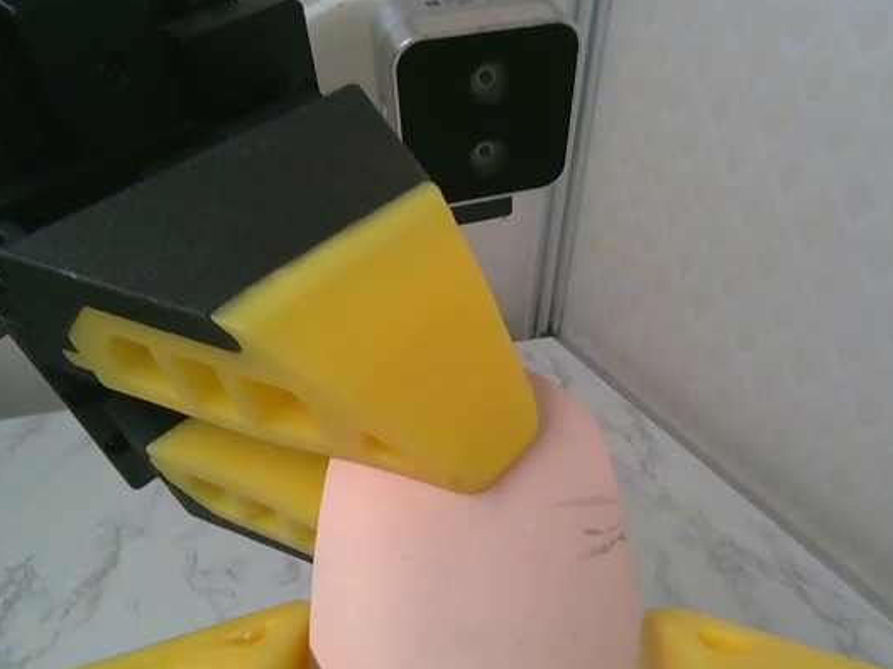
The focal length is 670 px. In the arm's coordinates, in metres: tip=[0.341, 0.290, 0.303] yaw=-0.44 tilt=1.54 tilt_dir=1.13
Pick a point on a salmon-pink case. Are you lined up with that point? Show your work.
Salmon-pink case: at (482, 544)
Spot straight below the gripper: (484, 633)
Offset right in the image ~ -0.003 m
Offset up in the image ~ -0.001 m
Image right, in the arm's axes = (cos(yaw), sin(yaw)) = (cos(-0.44), sin(-0.44)) = (0.905, -0.426)
Image up, in the arm's axes = (-sin(yaw), cos(yaw)) = (0.426, 0.905)
Move = offset right * image right + offset up * image up = -0.003 * (0.905, -0.426) + (-0.001) * (0.426, 0.905) = (-0.003, 0.000) m
New position = tip + move = (0.341, 0.290) + (-0.003, 0.000) = (0.338, 0.290) m
Length of the move = sqrt((-0.003)**2 + 0.000**2) = 0.003 m
Lined up (within 0.02 m)? 0.003 < 0.02, so yes
